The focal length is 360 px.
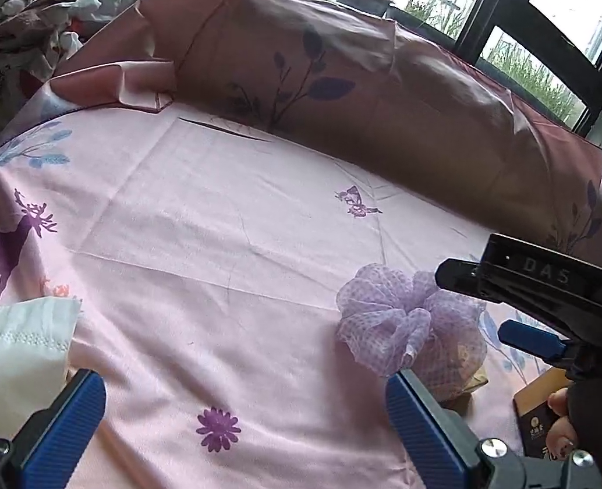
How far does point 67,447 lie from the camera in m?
0.07

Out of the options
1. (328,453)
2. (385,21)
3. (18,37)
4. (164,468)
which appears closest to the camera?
(164,468)

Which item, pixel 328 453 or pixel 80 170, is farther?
pixel 80 170

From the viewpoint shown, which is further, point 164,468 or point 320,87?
point 320,87

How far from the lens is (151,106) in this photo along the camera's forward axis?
37.9 centimetres

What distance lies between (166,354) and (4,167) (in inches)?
8.95

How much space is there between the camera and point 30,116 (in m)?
0.30

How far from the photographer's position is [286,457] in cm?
17.5

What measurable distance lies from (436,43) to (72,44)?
1.12m

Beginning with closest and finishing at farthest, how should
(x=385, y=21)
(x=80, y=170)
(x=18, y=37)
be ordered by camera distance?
(x=80, y=170)
(x=18, y=37)
(x=385, y=21)

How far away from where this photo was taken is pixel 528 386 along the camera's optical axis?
263 mm

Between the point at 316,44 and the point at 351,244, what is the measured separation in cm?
29.4

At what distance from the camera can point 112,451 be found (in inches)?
5.46

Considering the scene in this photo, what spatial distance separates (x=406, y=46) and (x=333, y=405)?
495mm

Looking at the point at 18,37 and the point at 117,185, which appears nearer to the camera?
the point at 117,185

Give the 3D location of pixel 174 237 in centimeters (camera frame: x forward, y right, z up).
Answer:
(25.7, -9.5, 0.6)

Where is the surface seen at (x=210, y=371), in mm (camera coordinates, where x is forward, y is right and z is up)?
(196, -52, -75)

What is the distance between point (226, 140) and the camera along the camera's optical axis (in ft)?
1.27

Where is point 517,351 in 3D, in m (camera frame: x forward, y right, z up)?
(0.328, 0.243, -0.109)

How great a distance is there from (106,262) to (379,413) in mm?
213

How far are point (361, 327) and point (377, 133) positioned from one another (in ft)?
1.15

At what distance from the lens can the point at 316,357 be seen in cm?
23.4

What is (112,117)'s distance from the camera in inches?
13.37
